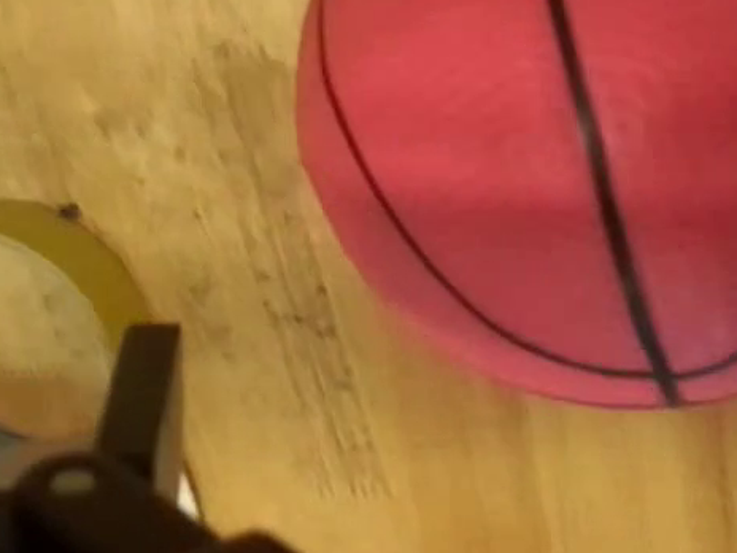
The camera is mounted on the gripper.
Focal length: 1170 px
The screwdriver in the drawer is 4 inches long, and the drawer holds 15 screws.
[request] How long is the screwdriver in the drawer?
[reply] 4 inches
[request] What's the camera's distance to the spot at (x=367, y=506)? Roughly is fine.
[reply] 0.34 m
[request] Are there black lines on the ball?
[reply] Yes, the ball has black lines on it.
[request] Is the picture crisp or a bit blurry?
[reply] A bit blurry
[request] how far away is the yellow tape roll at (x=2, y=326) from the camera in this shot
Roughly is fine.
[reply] 0.35 m
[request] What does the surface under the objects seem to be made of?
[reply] Wood
